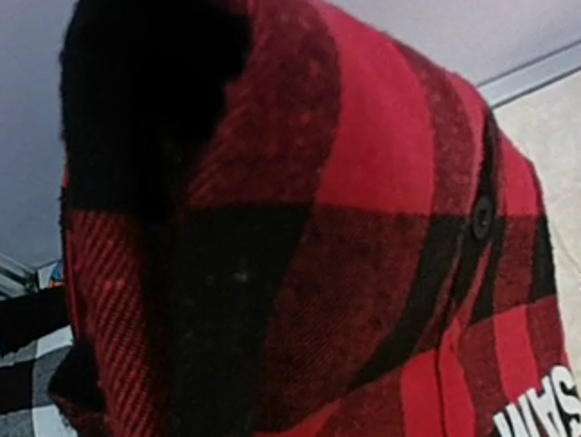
Seen from the camera, pixel (110,241) lies at a depth of 66 mm.
The camera sees pixel (553,220) at a depth of 436 mm.
Looking through the camera, pixel (243,263) is about 75 mm away.
From the look of it, pixel (200,231) is 71 mm from the camera.
The distance separating pixel (243,263) and pixel (110,241) is roughly 17 mm.
